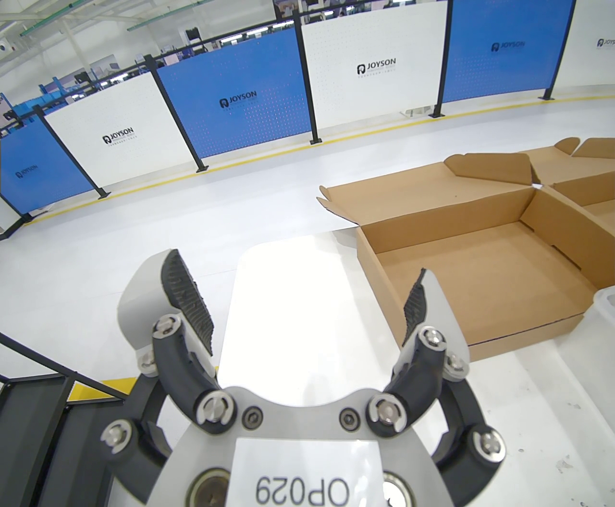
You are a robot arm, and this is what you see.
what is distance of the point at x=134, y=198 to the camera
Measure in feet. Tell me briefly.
The camera is 7.9 feet from the point at x=134, y=198.
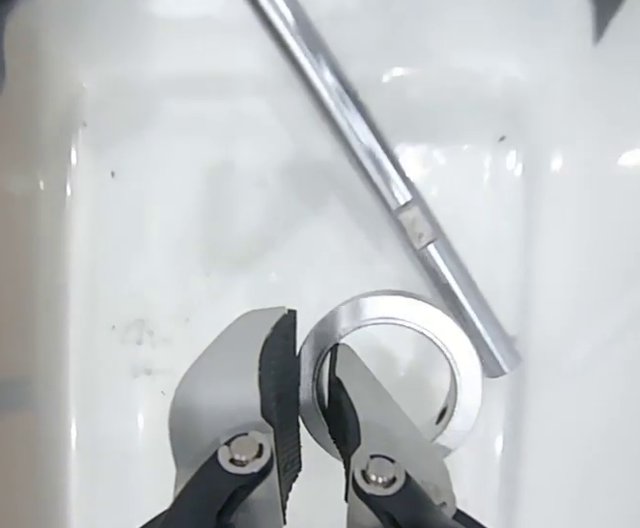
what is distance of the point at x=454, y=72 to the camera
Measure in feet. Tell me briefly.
The camera is 0.6 feet from the point at x=454, y=72.
